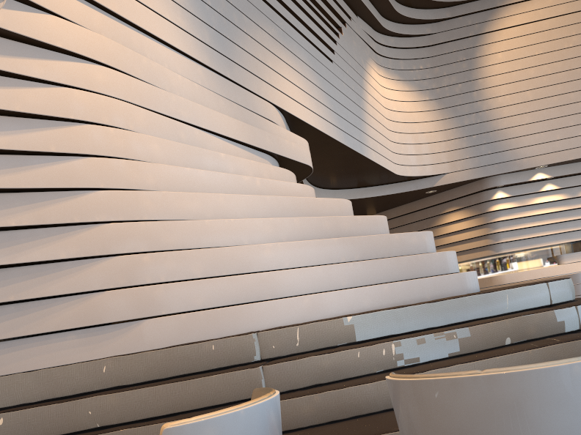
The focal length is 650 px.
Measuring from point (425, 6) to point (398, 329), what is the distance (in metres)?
8.23

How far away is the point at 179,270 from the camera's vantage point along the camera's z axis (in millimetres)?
3637

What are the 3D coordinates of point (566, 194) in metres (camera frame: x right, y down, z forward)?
(4.68, -0.38, 11.09)

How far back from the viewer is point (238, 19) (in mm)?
5607

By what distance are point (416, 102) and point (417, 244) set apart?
21.5ft

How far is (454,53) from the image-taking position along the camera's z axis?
11056mm

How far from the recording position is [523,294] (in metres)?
4.40

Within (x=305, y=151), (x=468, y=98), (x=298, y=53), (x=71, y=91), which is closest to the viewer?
(x=71, y=91)

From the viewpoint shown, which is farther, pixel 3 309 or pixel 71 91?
pixel 71 91

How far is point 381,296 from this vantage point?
4.23 metres

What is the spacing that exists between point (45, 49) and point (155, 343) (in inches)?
64.0

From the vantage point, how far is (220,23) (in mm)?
5259

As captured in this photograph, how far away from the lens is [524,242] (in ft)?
37.0

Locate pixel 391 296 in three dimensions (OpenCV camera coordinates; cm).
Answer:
(67, 52, 428)

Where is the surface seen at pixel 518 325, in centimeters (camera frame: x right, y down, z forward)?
(144, 68, 404)

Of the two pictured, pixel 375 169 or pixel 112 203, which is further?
pixel 375 169

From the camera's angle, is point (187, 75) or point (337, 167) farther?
point (337, 167)

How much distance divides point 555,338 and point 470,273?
0.89m

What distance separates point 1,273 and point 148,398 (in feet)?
3.17

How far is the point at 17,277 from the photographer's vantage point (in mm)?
3232

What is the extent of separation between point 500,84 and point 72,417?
31.1 feet

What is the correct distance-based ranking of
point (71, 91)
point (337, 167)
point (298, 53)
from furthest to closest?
point (337, 167), point (298, 53), point (71, 91)

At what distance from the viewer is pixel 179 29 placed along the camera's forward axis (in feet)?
15.1
